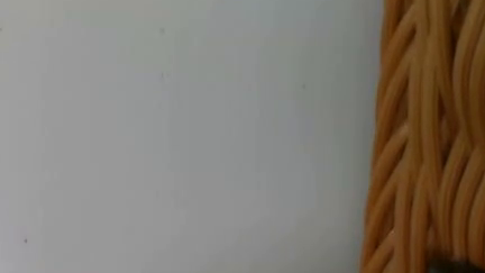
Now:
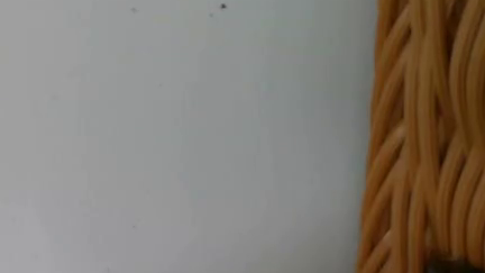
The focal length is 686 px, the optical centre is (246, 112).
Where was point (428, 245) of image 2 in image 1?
moved
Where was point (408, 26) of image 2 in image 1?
moved
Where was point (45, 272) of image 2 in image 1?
out of view
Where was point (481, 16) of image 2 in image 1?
moved
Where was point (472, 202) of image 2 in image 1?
moved
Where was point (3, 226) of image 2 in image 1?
out of view
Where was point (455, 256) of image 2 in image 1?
on the gripper
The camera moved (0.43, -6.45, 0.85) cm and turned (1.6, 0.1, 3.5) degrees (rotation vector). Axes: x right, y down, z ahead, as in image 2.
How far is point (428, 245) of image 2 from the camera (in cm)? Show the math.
In image 1: it moved, so can't triangulate
Depth ≈ 13.0 cm
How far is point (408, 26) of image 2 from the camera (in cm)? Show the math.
In image 1: it moved, so can't triangulate
Depth ≈ 13.5 cm
